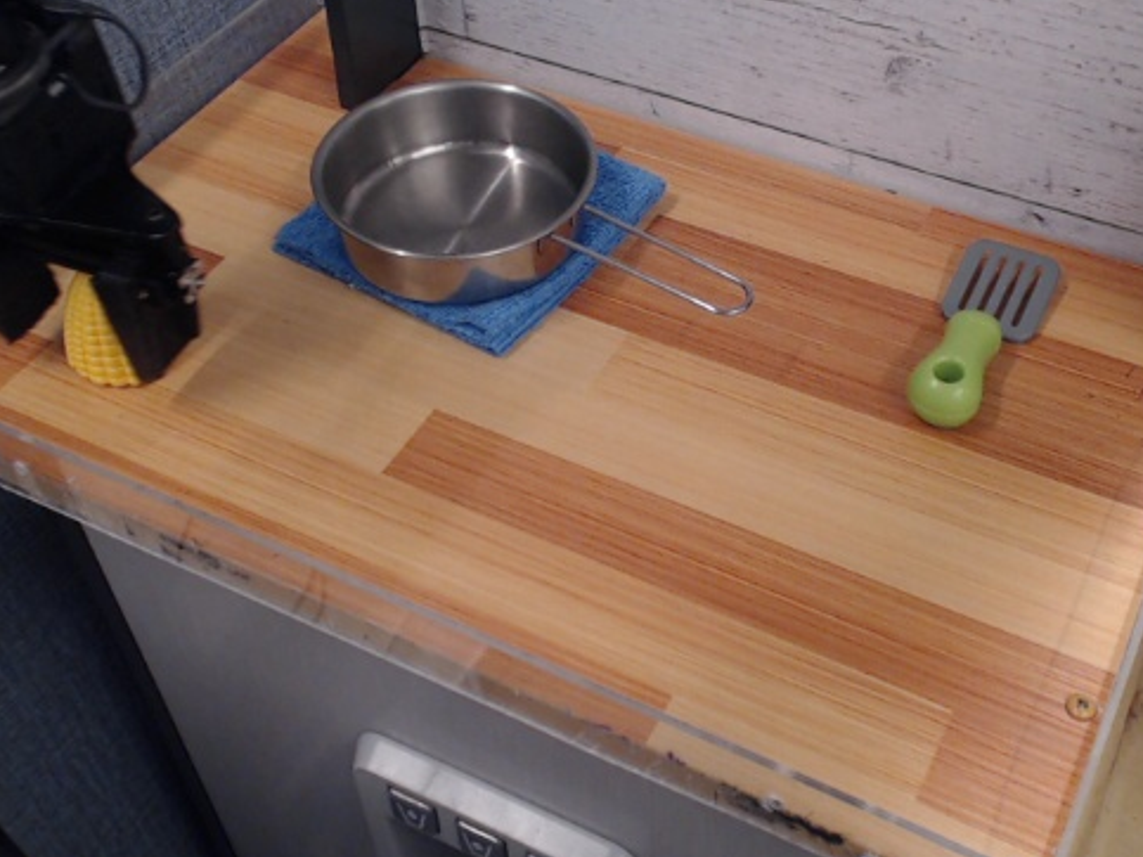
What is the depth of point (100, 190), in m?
0.42
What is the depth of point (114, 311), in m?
0.43
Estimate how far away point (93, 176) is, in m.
0.42
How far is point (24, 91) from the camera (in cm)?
39.4
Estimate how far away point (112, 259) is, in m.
0.42
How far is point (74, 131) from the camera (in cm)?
41.6
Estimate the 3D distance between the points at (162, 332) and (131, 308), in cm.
2.7
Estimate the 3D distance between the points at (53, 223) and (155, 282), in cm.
3.2
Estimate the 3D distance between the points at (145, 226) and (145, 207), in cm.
0.8
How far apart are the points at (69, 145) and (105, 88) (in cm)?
2.1
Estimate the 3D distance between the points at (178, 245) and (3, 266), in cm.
7.1
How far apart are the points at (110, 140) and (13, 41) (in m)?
0.05
